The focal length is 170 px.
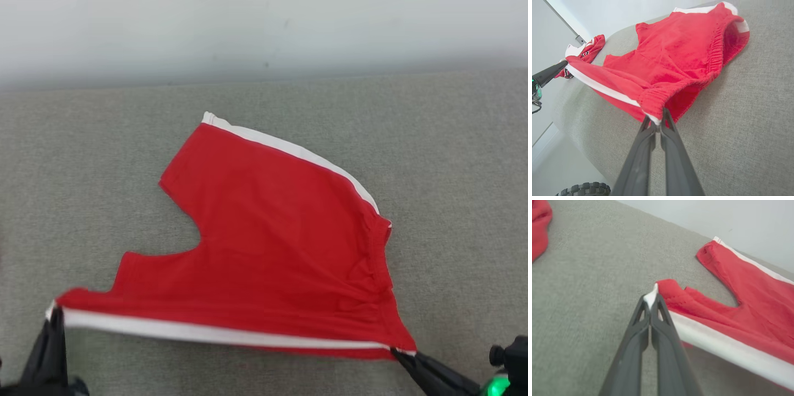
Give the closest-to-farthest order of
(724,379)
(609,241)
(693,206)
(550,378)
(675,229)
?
(550,378) → (724,379) → (609,241) → (675,229) → (693,206)

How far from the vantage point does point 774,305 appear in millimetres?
279

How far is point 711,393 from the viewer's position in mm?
160

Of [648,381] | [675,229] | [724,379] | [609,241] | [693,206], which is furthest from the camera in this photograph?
[693,206]

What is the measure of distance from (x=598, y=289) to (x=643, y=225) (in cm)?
18.4

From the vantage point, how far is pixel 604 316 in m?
0.163

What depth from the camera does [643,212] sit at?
0.359 meters

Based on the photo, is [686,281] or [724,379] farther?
[686,281]

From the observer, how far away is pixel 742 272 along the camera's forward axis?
1.014 feet

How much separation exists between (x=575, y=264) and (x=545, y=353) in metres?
0.101

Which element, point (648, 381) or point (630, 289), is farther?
point (630, 289)

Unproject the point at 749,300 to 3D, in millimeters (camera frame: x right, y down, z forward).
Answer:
(130, 4, 267)

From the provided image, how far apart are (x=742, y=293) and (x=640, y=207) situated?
1.380 ft

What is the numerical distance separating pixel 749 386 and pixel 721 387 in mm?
35

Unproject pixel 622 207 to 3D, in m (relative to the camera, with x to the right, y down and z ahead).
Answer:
(-0.081, -0.184, 0.337)

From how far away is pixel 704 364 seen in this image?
174 mm

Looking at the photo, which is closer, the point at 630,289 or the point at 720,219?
the point at 630,289

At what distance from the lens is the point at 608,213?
0.294m

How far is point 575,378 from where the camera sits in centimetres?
12.6

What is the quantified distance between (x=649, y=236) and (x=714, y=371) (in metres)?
0.225

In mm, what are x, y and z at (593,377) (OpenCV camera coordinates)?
(-54, 63, 131)

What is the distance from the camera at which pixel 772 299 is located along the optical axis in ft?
0.922

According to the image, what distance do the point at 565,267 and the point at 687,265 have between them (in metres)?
0.173
